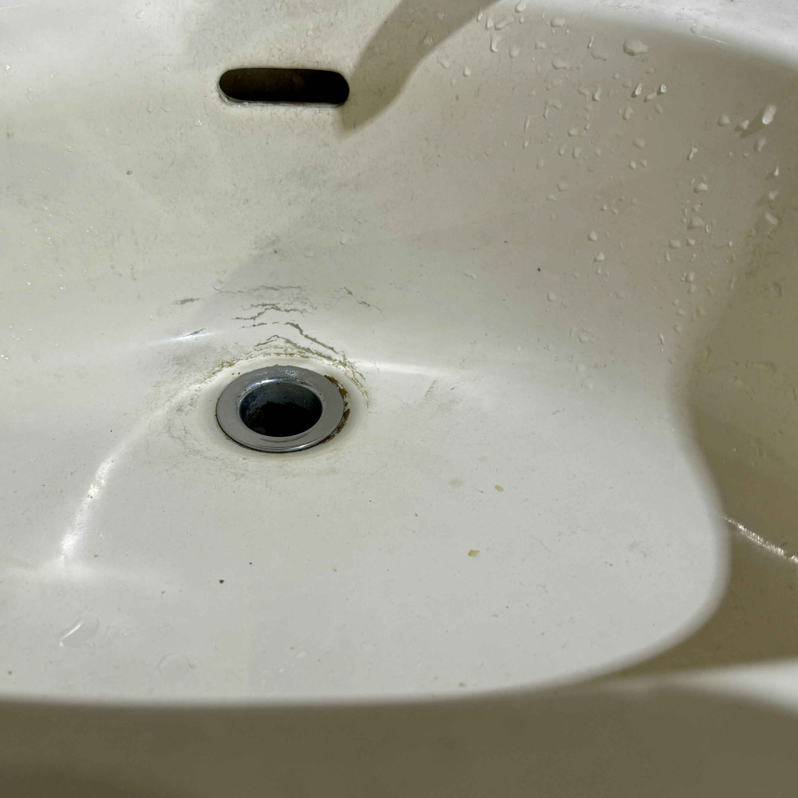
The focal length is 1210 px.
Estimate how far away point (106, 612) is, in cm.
50.7
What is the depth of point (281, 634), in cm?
49.8
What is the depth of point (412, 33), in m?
0.566
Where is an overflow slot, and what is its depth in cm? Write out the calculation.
Pixel: (284, 86)
Edges: (219, 83), (349, 88)
Apparent size = √((349 - 219)² + (88 - 83)²) = 130 px
Physical size ≈ 6.3 cm
Depth = focal length · physical size / apparent size = 1210 · 6.3 / 130 = 58.6 cm
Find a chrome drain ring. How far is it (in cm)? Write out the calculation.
Pixel: (280, 409)
Edges: (217, 412), (344, 405)
Apparent size = √((344 - 217)² + (412 - 405)²) = 127 px
Physical size ≈ 6.4 cm
Depth = focal length · physical size / apparent size = 1210 · 6.4 / 127 = 61.0 cm
